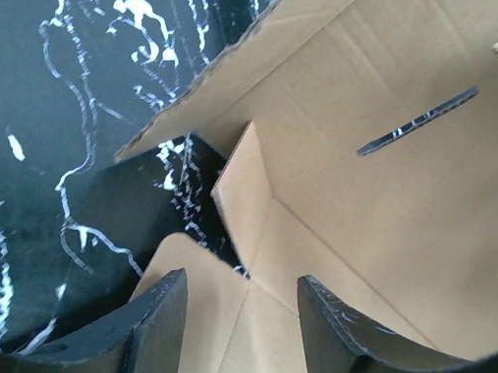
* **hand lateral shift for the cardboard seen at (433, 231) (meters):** right 0.11
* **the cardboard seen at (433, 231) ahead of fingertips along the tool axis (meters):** 0.07
